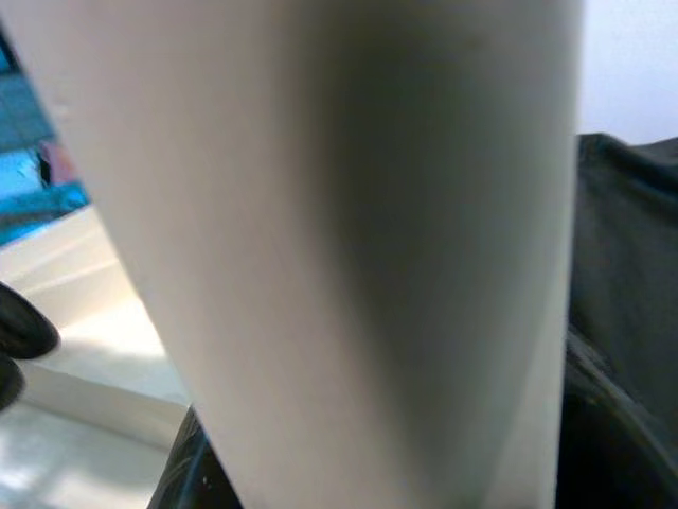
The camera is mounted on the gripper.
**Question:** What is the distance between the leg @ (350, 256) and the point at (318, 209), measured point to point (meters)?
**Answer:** roughly 0.007m

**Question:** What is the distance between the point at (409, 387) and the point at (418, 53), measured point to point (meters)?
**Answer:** roughly 0.041m

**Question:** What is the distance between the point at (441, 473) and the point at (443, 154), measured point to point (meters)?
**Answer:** roughly 0.044m

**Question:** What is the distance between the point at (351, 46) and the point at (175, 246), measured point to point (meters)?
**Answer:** roughly 0.032m

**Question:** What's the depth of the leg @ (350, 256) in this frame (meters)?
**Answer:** Around 0.051m.

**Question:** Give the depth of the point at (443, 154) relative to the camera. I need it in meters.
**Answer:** Roughly 0.050m from the viewpoint.

